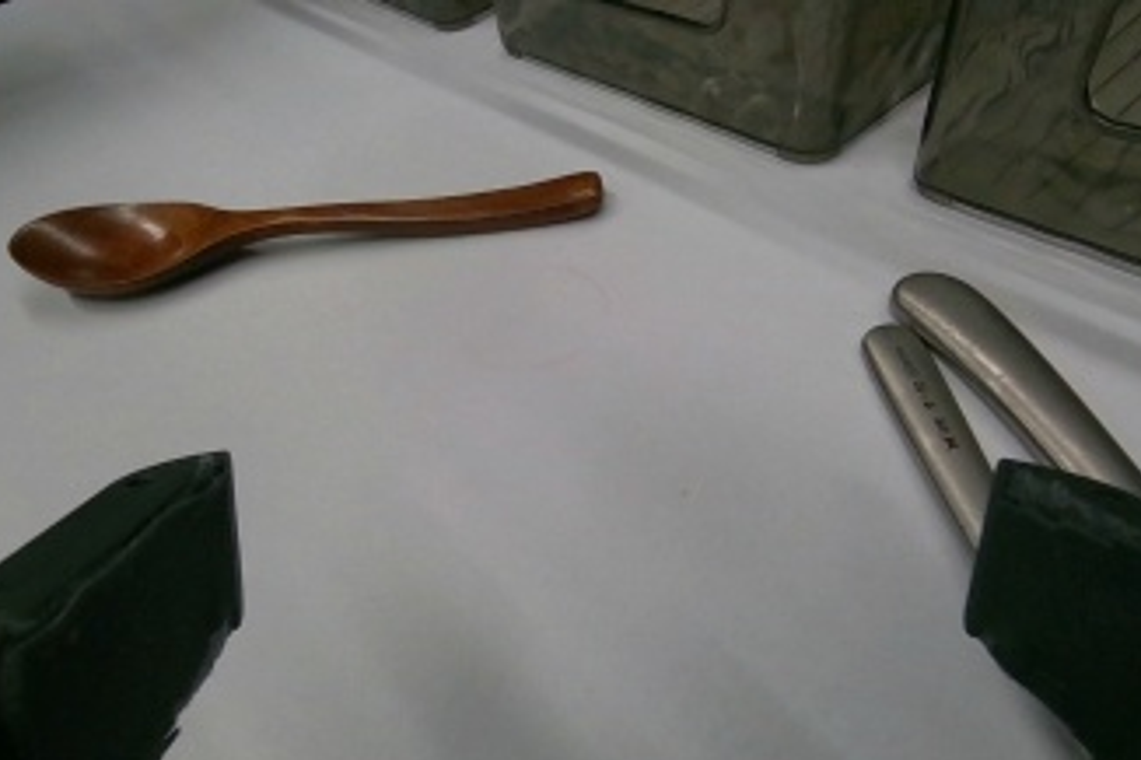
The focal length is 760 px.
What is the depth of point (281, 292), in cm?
22.4
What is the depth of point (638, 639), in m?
0.14
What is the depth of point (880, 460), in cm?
15.3
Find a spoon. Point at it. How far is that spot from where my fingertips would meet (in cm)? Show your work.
Where the fingertips would meet: pixel (584, 464), depth ≈ 11.2 cm
Spoon: pixel (106, 250), depth ≈ 23.1 cm
Ahead = object depth - fingertip depth = 23.1 - 11.2 = 11.9 cm
Right of the fingertips ≈ -13.6 cm
Down from the fingertips ≈ -5.8 cm
Distance = √(ahead² + right² + down²) = √(11.9² + (-13.6)² + (-5.8)²) = 19.0 cm
